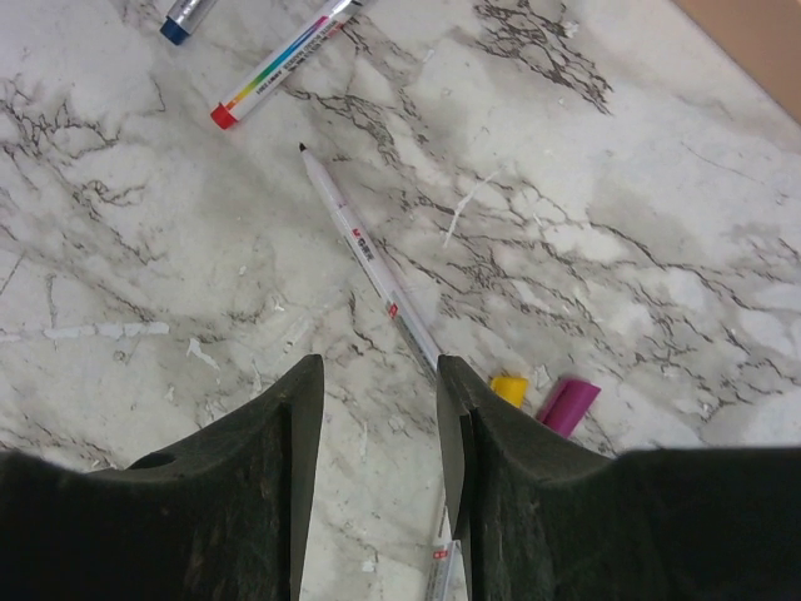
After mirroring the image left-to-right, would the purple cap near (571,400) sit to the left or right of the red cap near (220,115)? Left
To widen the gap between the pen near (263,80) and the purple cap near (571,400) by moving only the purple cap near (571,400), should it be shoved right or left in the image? Right
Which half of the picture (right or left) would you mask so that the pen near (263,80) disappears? Left
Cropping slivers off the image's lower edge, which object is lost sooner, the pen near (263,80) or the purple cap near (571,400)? The purple cap
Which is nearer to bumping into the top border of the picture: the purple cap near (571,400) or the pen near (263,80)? The pen
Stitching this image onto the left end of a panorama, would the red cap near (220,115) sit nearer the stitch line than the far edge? No
